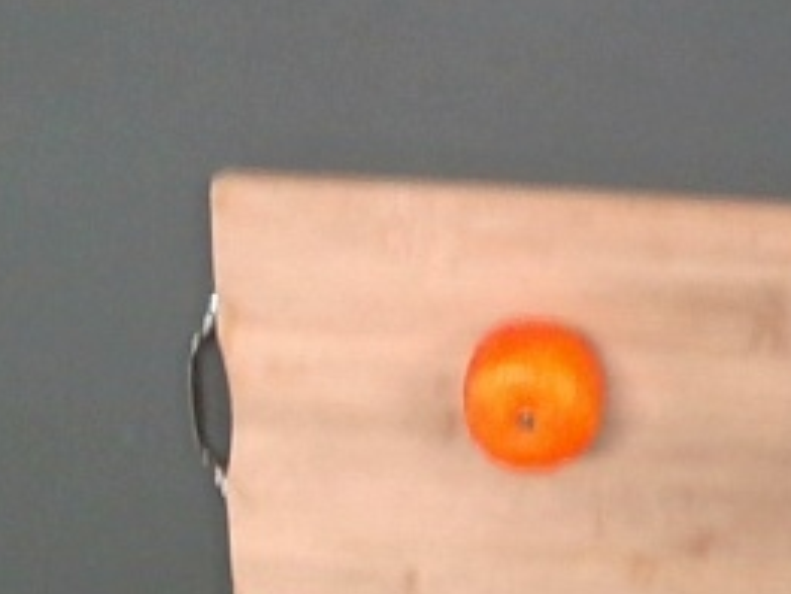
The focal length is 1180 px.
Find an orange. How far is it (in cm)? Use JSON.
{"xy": [534, 386], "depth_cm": 52.7}
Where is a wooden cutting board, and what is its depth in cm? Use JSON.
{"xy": [701, 531], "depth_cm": 60.4}
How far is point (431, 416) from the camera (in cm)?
59.3
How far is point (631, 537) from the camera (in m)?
0.608
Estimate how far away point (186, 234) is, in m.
0.585
